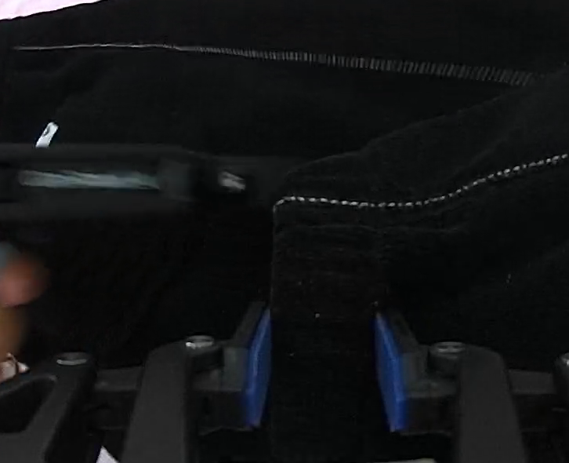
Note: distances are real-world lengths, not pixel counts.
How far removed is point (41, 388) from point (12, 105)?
335mm

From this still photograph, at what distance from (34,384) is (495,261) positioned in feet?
0.448

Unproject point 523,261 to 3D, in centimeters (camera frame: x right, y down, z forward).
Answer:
(7.3, 1.0, 17.0)

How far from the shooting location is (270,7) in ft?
0.928

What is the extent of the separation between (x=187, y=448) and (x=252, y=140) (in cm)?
20.8

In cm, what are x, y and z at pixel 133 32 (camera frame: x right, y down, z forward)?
(-9.2, -11.6, 32.7)

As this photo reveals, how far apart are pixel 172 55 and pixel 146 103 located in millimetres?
30

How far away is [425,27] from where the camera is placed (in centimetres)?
24.0

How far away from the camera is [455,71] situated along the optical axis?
229 millimetres

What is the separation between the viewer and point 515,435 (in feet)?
0.229

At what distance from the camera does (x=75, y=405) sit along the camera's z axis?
81 mm

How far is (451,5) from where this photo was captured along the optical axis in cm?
23.6

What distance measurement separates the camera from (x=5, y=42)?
38.5cm

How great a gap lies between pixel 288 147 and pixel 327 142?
19 mm

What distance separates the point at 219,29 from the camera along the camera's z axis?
0.970 ft

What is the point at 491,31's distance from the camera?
0.225m

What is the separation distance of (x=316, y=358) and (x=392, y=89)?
0.143 metres

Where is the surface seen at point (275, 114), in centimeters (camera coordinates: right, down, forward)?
(-0.4, -5.3, 26.4)
